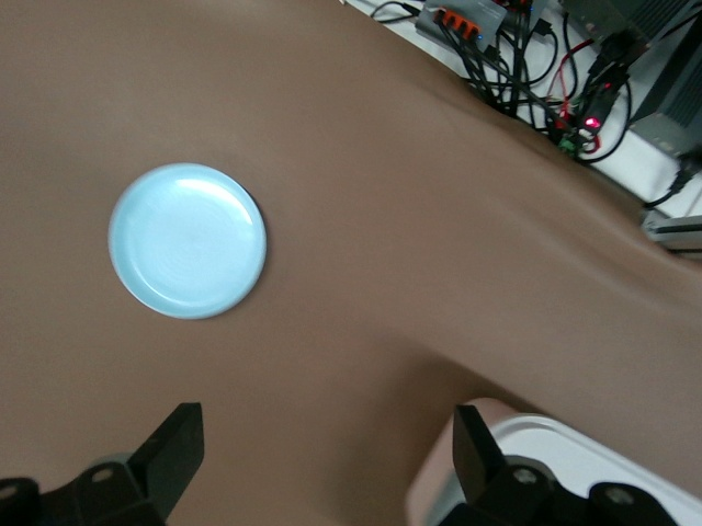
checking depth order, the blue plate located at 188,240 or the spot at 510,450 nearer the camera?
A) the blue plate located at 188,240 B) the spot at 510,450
B) the spot at 510,450
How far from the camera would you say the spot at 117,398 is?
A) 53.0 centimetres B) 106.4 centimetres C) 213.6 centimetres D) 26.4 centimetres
A) 53.0 centimetres
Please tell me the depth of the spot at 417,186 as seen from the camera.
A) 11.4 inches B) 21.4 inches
B) 21.4 inches
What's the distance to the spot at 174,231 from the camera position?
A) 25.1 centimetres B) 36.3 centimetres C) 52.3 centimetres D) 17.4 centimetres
C) 52.3 centimetres
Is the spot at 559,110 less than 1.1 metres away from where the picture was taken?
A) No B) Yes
B) Yes
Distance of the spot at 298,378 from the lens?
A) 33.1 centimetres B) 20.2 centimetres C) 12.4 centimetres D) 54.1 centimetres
D) 54.1 centimetres
